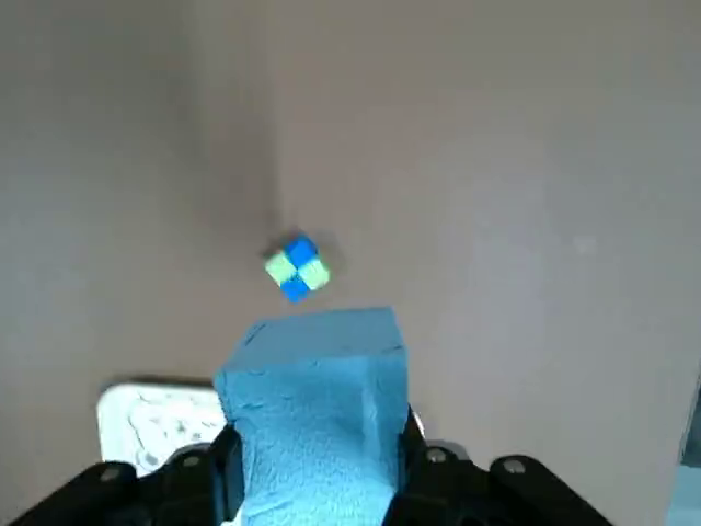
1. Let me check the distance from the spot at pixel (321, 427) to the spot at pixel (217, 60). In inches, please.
11.7
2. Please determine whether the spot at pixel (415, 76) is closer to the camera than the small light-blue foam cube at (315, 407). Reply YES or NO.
NO
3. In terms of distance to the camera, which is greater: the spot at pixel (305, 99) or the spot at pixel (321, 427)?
spot at pixel (305, 99)
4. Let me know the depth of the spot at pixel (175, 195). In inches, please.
13.7
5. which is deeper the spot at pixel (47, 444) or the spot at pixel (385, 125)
spot at pixel (47, 444)
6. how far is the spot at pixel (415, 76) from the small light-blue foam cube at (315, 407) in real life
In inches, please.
10.8
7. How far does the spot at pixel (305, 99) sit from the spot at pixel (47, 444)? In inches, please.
16.3
